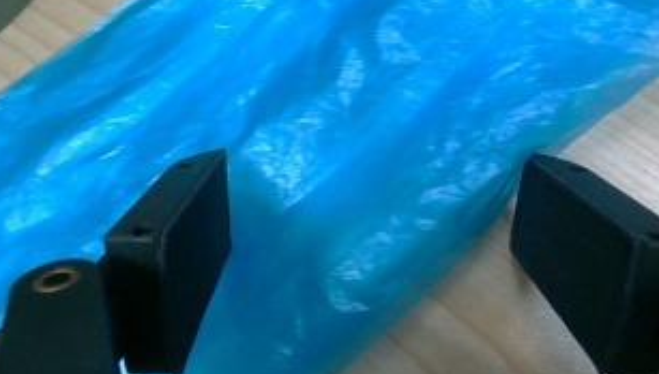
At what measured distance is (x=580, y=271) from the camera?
0.244 ft

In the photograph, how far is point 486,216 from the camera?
0.317 feet

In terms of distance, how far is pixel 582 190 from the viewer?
0.076 metres

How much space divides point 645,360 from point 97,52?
13.8 centimetres

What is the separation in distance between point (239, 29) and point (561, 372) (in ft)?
0.372

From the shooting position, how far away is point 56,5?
135 millimetres

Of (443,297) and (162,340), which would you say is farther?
(443,297)

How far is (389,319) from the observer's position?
0.340 ft

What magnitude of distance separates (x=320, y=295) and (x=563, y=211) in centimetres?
5.1

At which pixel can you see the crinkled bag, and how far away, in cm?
(387,121), 9.8 cm

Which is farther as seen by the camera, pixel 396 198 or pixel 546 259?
pixel 396 198

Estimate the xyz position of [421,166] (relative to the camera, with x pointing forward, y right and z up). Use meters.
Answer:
(0.095, 0.019, 0.004)

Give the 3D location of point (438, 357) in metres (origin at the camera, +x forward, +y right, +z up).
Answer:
(0.102, 0.023, -0.036)

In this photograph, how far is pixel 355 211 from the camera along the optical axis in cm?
10.4

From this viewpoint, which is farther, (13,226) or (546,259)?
(13,226)

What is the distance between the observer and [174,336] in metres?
0.069

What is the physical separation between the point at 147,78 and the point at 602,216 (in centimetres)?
11.1

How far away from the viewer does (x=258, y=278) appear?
0.091 meters
